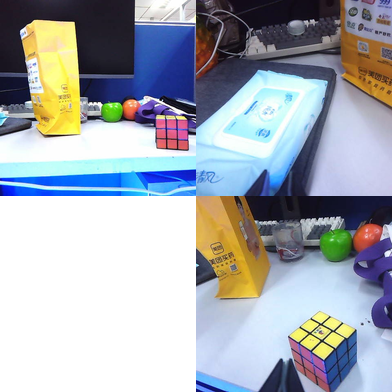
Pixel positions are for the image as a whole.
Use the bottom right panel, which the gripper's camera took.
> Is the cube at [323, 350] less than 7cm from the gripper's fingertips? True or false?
False
